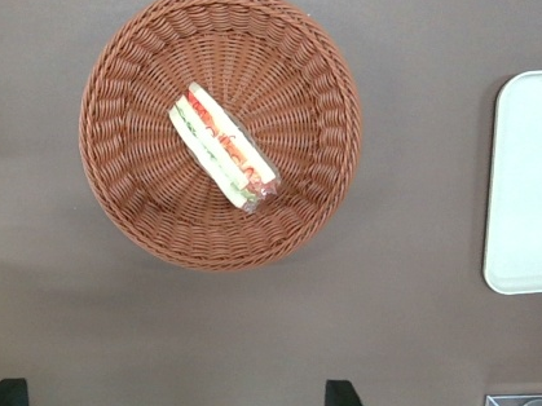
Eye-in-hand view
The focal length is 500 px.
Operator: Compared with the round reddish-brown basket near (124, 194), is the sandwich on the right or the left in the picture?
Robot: right
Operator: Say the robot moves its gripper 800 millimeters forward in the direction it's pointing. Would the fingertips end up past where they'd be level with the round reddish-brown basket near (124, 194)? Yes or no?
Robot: yes
